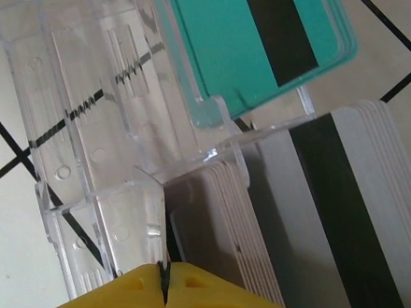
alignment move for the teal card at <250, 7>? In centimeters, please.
right by 2.2 centimetres, up by 6.3 centimetres
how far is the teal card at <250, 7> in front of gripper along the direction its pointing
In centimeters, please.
3.5 centimetres
